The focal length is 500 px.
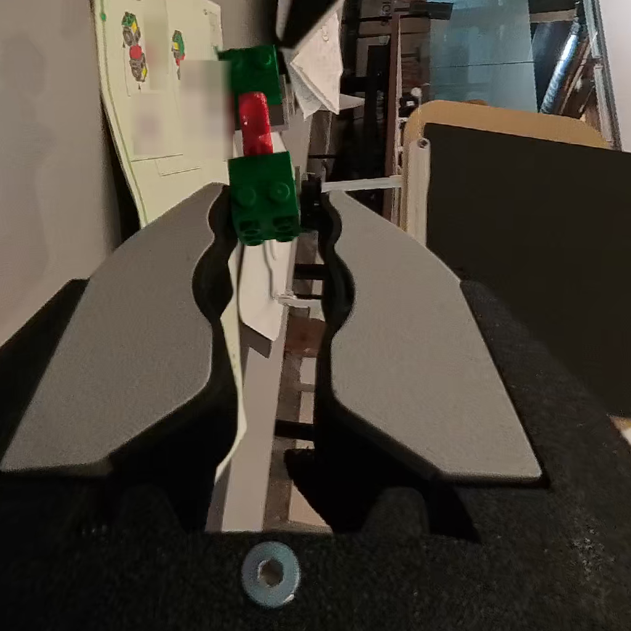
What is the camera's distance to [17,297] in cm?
20.0

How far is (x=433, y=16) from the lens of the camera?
136.04 inches

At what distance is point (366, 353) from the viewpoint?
0.270 ft

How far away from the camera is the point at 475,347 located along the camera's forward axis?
0.279 ft

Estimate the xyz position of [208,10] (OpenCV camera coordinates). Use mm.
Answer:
(-85, -240, 346)

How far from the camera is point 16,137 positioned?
186 millimetres

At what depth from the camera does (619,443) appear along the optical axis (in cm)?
7.4

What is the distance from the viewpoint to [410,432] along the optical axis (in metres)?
0.07

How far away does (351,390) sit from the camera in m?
0.08

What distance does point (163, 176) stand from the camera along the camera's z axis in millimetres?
286
